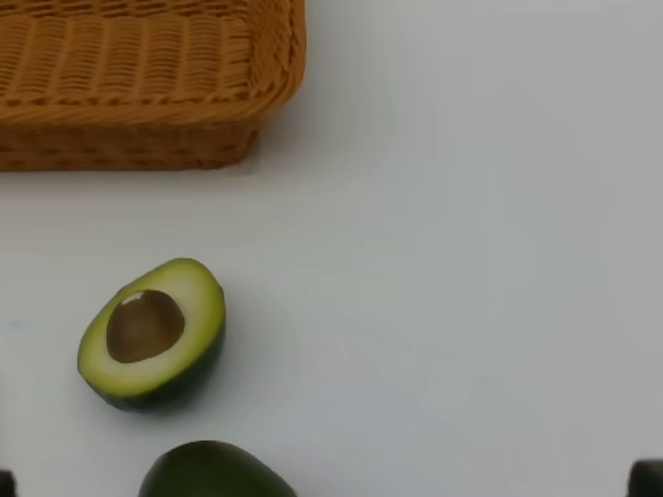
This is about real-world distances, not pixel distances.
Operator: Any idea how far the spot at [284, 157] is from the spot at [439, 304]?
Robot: 13.5 cm
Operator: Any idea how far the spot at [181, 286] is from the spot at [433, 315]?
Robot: 12.9 cm
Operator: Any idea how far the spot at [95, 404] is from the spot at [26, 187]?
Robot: 15.3 cm
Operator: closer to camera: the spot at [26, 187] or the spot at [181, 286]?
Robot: the spot at [181, 286]
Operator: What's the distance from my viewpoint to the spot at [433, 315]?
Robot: 49.5 cm
